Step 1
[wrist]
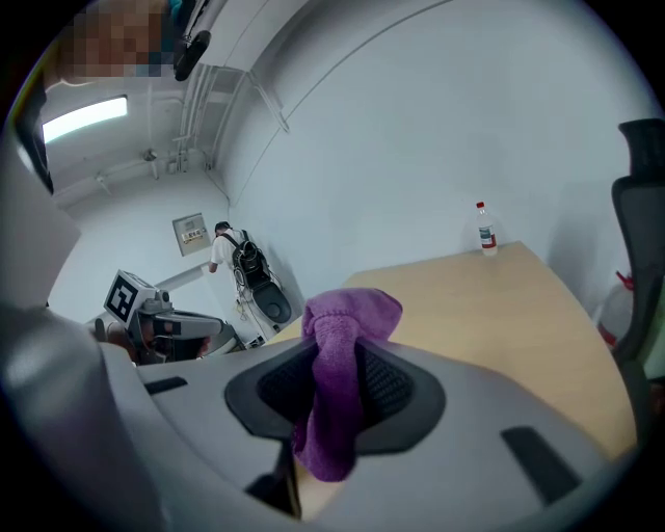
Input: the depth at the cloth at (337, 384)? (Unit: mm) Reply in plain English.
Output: Seen from the camera, the cloth at (337, 384) lies at a depth of 63 millimeters.
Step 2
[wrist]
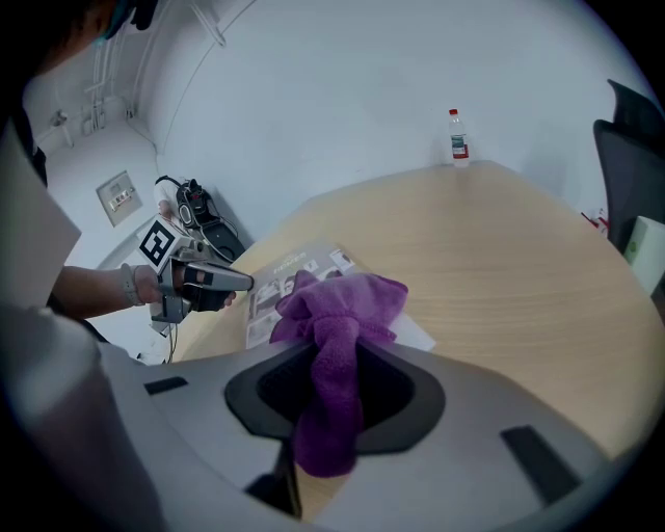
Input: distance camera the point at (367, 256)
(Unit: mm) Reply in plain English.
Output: From the viewpoint of this photo, the point at (367, 256) is 268 millimeters away.
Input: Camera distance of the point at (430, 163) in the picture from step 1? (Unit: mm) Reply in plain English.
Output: From the lens, the point at (430, 163) in the picture from step 1 is about 646 millimeters away.
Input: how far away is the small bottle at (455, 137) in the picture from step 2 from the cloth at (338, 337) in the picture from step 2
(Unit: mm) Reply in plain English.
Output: The actual distance between the cloth at (338, 337) in the picture from step 2 and the small bottle at (455, 137) in the picture from step 2 is close to 783 millimeters.
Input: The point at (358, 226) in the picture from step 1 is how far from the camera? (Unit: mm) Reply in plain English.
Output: From where the picture was taken, the point at (358, 226) in the picture from step 1 is about 1048 millimeters away.
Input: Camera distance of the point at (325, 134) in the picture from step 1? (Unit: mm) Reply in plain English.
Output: The range from the camera to the point at (325, 134) in the picture from step 1 is 908 millimeters.
